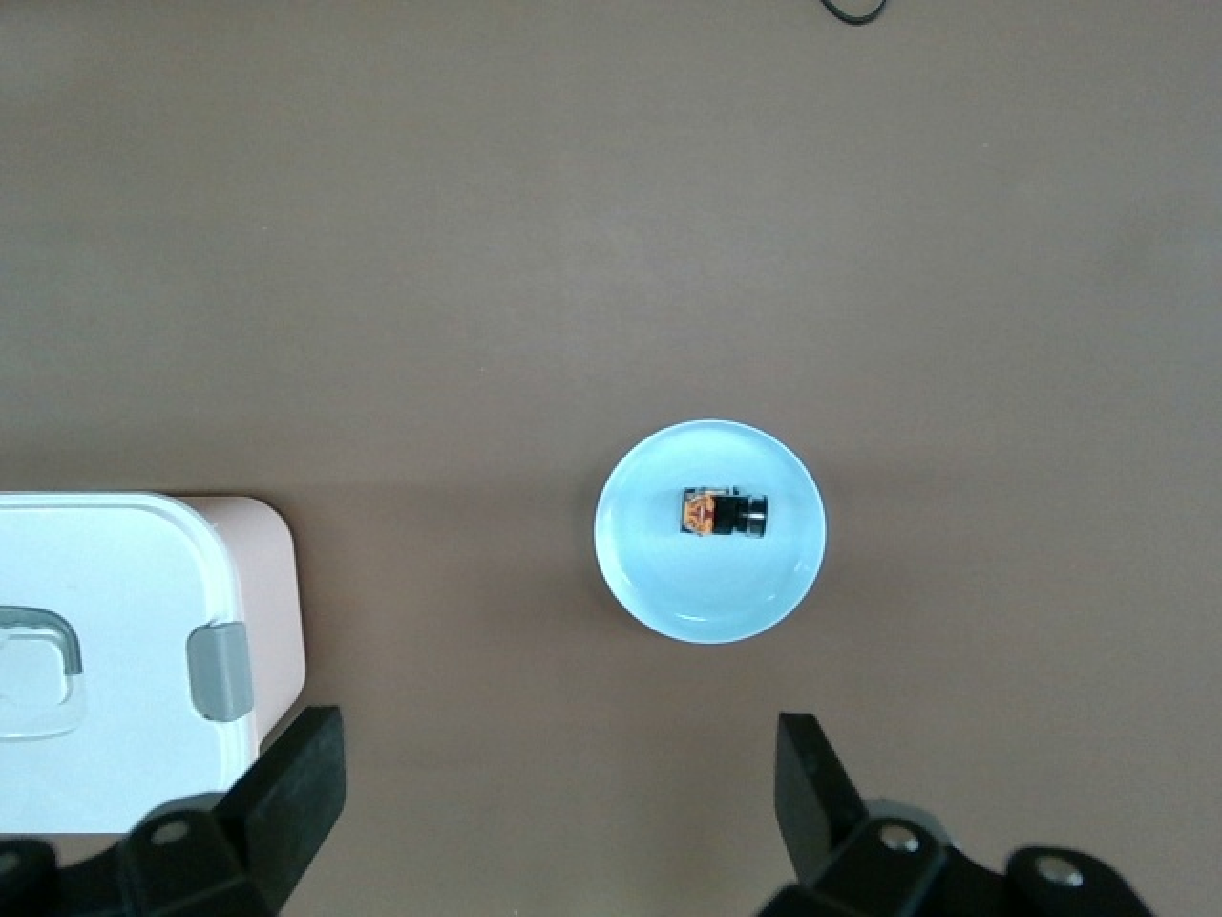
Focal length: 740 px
For the light blue plate, the width is 183 millimeters.
